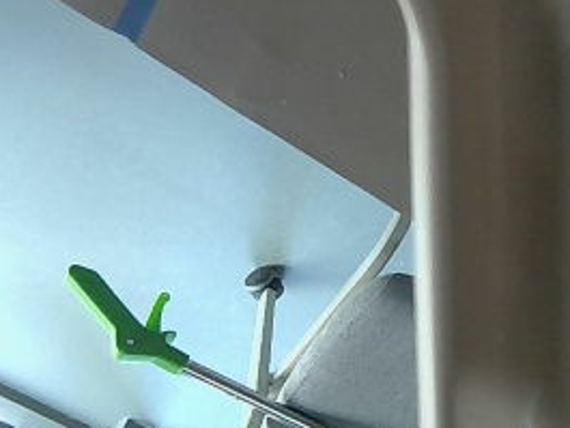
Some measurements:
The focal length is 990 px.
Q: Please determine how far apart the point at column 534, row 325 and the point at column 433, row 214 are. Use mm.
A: Roughly 20 millimeters.
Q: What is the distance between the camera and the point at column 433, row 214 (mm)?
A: The depth is 132 millimeters.
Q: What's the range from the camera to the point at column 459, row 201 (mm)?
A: 131 millimeters, roughly.
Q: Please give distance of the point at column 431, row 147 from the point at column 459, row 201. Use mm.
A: ~8 millimeters
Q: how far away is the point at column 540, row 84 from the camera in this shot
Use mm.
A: 127 millimeters or so.
